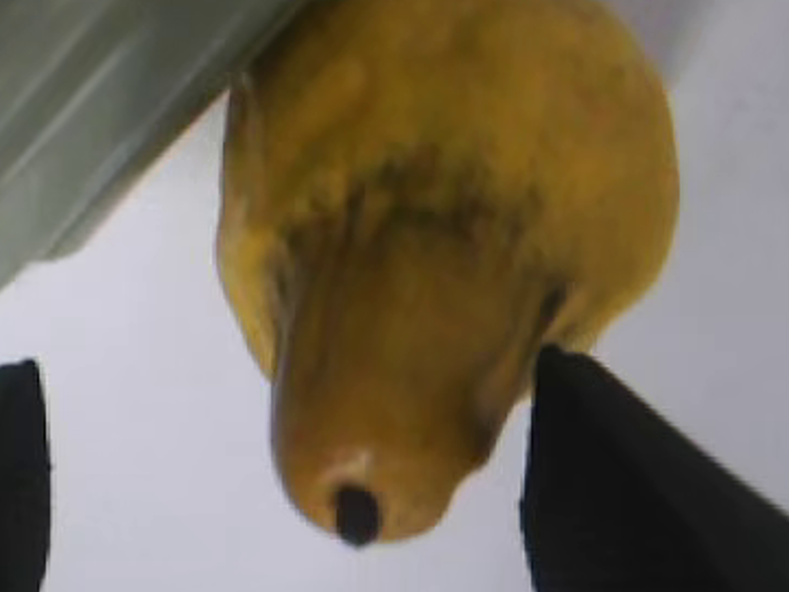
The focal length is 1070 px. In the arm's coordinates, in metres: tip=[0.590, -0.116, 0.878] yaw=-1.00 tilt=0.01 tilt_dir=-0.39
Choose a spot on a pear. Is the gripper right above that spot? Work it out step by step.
Pear: at (449, 226)
Going straight down, the gripper lands at: (289, 432)
Error right in the picture ≈ 0.018 m
Error up in the picture ≈ 0.019 m
Picture right, in the arm's axes = (cos(yaw), sin(yaw)) = (cos(-1.00), sin(-1.00)) = (0.540, -0.841)
Picture up, in the arm's axes = (-sin(yaw), cos(yaw)) = (0.841, 0.540)
Move = error right × picture right + error up × picture up = 0.018 × (0.540, -0.841) + 0.019 × (0.841, 0.540) = (0.026, -0.005) m
Target = tip + move = (0.590, -0.116) + (0.026, -0.005) = (0.616, -0.121) m
Length of the move = √(0.026² + (-0.005)²) = 0.026 m
Lined up (within 0.02 m)? 0.026 ≥ 0.02, so no
